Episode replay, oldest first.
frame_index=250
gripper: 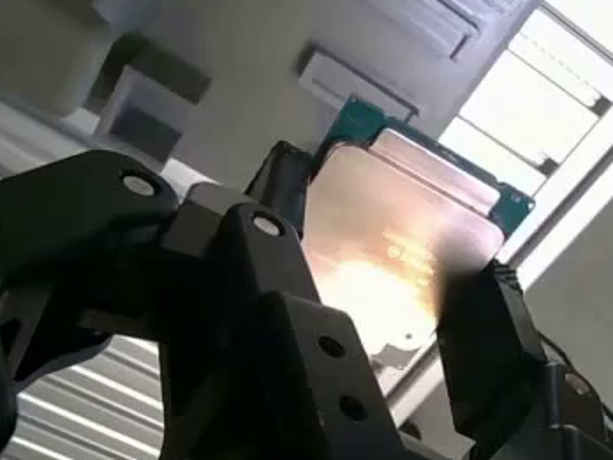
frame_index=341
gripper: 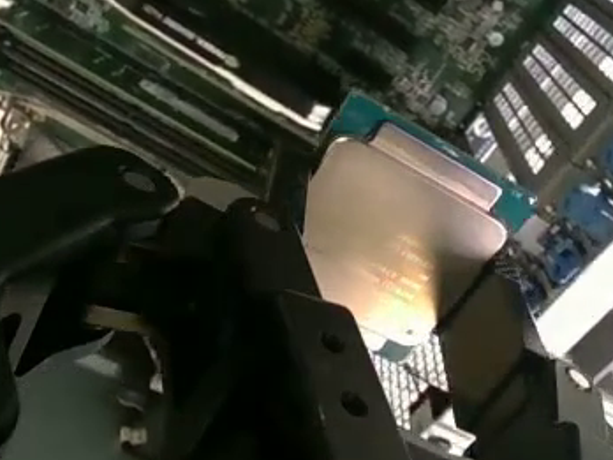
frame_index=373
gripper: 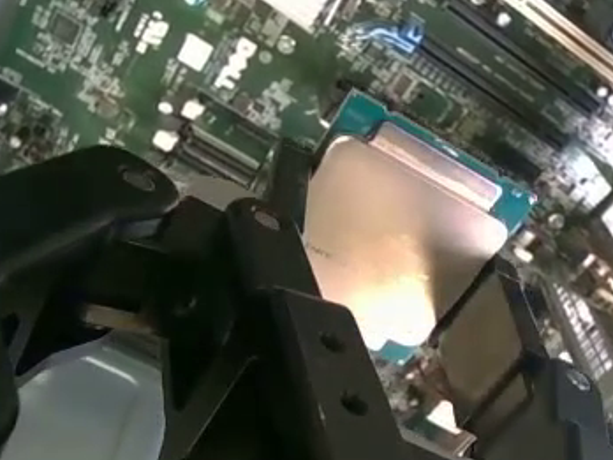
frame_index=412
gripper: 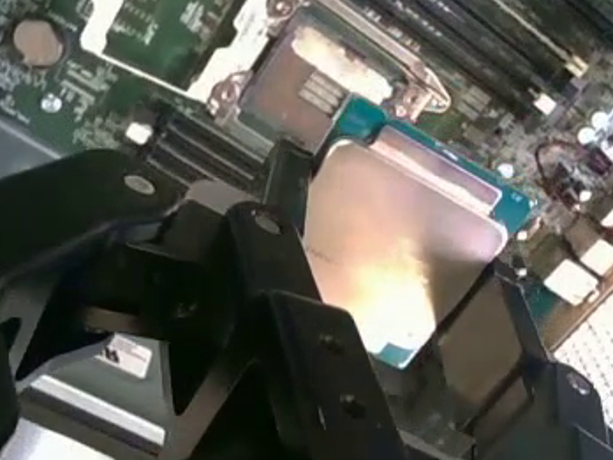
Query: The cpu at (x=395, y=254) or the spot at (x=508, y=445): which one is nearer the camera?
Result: the spot at (x=508, y=445)
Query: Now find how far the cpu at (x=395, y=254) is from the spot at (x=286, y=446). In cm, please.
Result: 7.5 cm
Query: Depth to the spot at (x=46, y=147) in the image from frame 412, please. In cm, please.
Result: 33.5 cm
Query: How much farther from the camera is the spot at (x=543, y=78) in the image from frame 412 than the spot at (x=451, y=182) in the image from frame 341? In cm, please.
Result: 16.9 cm
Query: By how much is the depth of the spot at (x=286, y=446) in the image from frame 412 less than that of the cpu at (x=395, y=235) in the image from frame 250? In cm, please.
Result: 6.7 cm
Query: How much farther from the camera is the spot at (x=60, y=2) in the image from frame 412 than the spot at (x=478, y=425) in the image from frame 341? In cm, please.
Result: 18.7 cm
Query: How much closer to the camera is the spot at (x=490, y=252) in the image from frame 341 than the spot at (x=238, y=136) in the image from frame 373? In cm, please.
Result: 20.0 cm
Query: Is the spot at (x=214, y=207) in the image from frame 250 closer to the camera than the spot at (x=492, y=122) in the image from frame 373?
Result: yes
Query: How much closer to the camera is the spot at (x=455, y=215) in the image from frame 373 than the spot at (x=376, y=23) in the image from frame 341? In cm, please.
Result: 17.1 cm
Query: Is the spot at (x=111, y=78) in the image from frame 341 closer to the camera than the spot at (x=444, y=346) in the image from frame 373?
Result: no
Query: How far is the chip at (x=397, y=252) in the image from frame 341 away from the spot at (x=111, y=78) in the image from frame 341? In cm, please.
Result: 22.9 cm
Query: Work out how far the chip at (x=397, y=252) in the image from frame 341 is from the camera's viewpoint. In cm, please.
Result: 14.4 cm
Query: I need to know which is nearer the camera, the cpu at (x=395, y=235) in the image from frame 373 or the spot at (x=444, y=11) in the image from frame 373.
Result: the cpu at (x=395, y=235) in the image from frame 373
